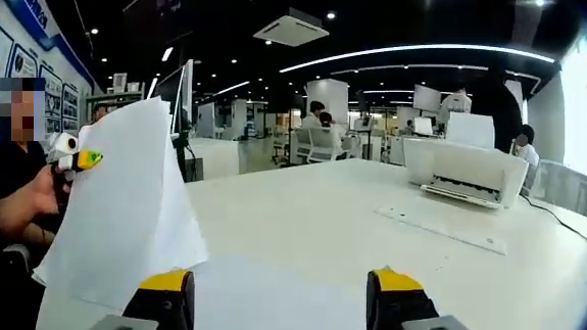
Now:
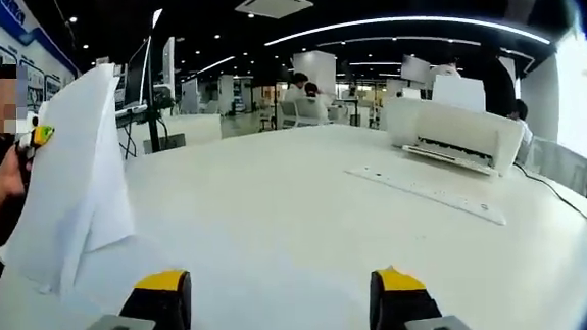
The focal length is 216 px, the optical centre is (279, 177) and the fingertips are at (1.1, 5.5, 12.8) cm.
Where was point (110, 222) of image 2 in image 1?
[172, 251]
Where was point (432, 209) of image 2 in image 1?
[446, 245]
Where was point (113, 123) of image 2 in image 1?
[172, 159]
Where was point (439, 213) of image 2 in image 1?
[452, 248]
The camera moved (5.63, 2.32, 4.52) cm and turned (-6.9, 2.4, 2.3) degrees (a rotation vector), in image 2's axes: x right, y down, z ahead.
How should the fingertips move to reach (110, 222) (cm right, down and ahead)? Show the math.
Match in image 1: (172, 251)
Lens distortion: too large to triangulate
Estimated depth ≈ 17.4 cm
Right of the camera ≈ -17.9 cm
Down from the camera ≈ 4.8 cm
Offset = (right, down, depth) - fingertips = (-17.9, 4.8, 17.4) - (1.1, 5.5, 12.8) = (-19.0, -0.7, 4.6) cm
If I closed now, would that point be between the fingertips? no
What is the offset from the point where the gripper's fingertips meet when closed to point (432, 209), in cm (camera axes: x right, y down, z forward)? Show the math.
Match in image 1: (446, 245)
Lens distortion: too large to triangulate
Estimated depth ≈ 23.3 cm
Right of the camera ≈ 20.4 cm
Down from the camera ≈ 4.3 cm
Offset = (right, down, depth) - fingertips = (20.4, 4.3, 23.3) - (1.1, 5.5, 12.8) = (19.3, -1.2, 10.5) cm
If I closed now, would that point be between the fingertips? no
